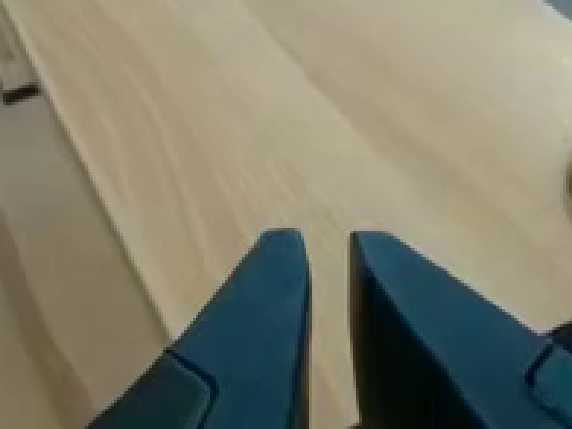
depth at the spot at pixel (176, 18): 38.2 centimetres.
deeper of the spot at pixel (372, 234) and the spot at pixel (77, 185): The spot at pixel (77, 185).
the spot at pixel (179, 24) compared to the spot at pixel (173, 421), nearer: The spot at pixel (173, 421).
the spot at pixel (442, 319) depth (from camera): 8.3 centimetres.
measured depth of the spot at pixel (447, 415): 7.4 centimetres.
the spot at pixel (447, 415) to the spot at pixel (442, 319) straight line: 1.1 centimetres.
